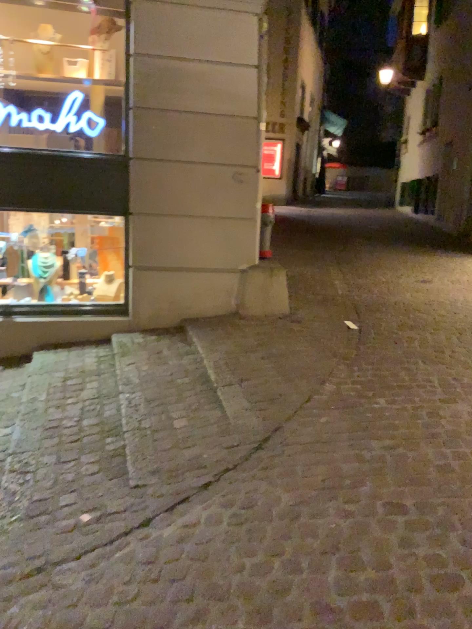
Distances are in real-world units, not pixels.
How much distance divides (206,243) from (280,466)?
2657 mm

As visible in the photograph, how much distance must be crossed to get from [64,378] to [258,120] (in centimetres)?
274

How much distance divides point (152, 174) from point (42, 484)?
2.84 m

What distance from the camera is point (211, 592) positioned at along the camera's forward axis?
1.79m

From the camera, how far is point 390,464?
2473 millimetres

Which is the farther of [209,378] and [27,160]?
[27,160]

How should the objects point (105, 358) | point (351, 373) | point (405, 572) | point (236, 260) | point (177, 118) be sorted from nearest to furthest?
1. point (405, 572)
2. point (351, 373)
3. point (105, 358)
4. point (177, 118)
5. point (236, 260)

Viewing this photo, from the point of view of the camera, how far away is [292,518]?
2.15 meters

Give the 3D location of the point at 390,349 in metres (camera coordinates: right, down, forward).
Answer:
(1.20, 0.32, 4.01)

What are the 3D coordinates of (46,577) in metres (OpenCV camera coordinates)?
(-0.71, 1.02, 1.97)

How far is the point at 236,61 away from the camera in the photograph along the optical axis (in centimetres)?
450

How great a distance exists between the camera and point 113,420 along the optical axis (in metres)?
3.19

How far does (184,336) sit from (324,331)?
119cm

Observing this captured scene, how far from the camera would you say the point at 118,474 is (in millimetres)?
2621

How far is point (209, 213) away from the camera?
187 inches

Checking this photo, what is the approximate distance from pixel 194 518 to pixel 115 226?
3127 mm

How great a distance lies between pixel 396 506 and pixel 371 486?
17 centimetres

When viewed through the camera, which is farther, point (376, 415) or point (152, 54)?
point (152, 54)

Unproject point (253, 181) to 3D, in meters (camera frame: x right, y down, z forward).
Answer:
(0.17, -1.15, 4.77)

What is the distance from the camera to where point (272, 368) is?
371 centimetres

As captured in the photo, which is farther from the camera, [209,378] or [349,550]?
[209,378]

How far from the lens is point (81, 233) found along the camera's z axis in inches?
187

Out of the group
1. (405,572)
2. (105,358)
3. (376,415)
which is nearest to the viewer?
(405,572)
